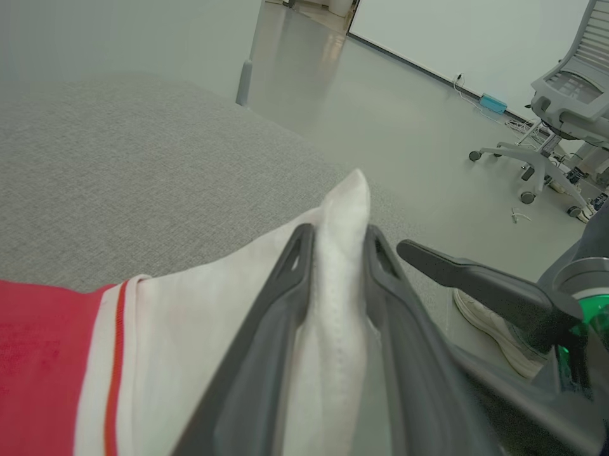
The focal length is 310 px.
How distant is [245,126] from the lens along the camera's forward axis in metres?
0.386

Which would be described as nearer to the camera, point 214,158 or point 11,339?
point 11,339

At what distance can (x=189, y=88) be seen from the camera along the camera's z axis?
1.385 feet

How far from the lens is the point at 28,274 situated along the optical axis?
16.4cm

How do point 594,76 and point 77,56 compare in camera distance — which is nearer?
point 77,56

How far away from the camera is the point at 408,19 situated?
9.866 feet

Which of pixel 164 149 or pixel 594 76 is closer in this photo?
pixel 164 149

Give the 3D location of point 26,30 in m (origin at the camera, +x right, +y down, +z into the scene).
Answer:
(-0.453, -0.323, 0.496)

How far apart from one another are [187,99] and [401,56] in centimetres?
350.1

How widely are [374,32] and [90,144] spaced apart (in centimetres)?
369.3

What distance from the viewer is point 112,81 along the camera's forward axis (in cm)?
36.7

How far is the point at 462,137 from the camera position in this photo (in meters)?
2.113

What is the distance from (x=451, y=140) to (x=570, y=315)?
216.7cm

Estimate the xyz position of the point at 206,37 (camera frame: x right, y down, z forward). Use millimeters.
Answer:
(-260, -509, 818)

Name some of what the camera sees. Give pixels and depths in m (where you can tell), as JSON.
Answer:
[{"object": "white fabric", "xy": [337, 209]}, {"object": "office chair", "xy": [591, 95], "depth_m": 1.333}]

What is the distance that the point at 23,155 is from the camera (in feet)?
0.743

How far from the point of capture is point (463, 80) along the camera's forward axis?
308.8cm

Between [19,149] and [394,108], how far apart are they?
2165 millimetres
